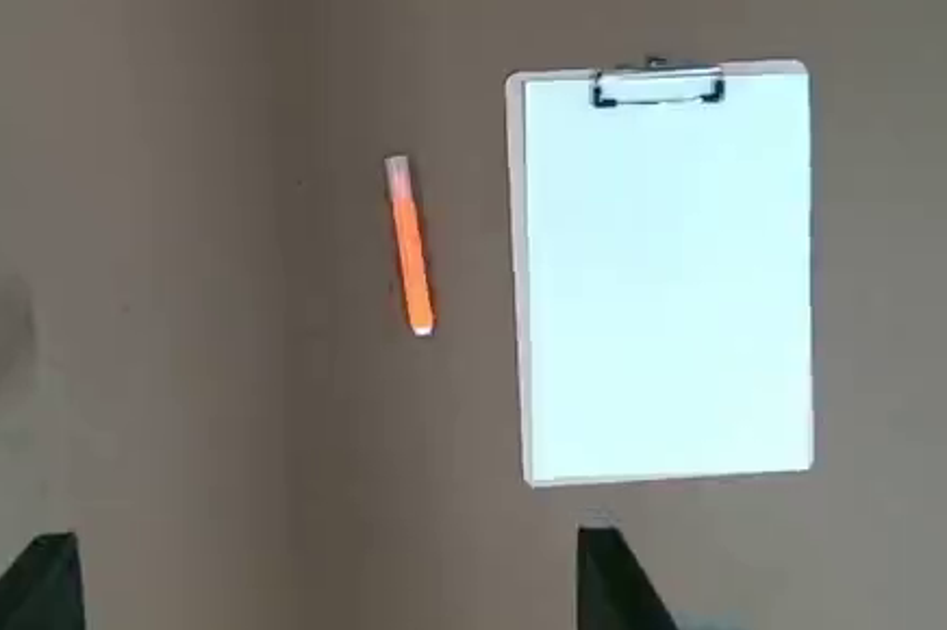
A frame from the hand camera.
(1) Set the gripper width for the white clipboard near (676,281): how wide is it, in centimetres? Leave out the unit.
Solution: 22.3
